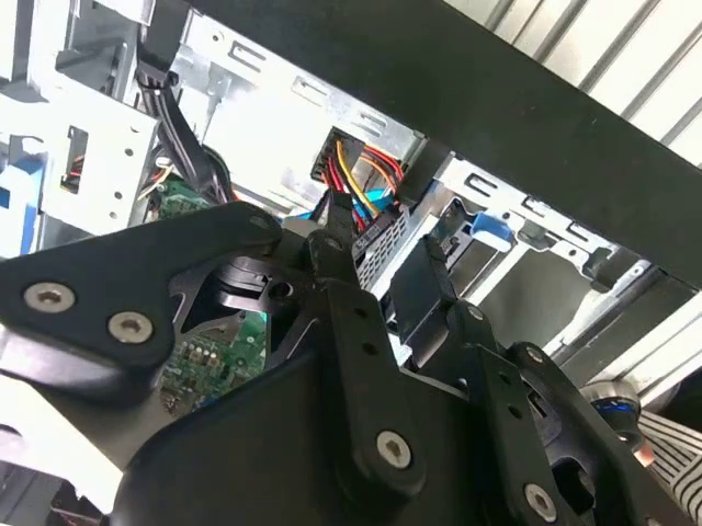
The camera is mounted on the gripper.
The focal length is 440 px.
The camera sees the surface at [65, 468] at a depth of 6.4 centimetres.
The distance from the camera to the surface at [669, 369] is 44.1 centimetres.
Ranking the surface at [305, 190] and the surface at [545, 332] by depth, the farther comes out as the surface at [305, 190].
Looking at the surface at [477, 46] and the surface at [452, 364], the one further back is the surface at [477, 46].
Measured point to point, the surface at [477, 46] and the surface at [545, 332] are 14.5 centimetres apart.
The estimated depth of the surface at [450, 335] from the camera is 11.6 centimetres.
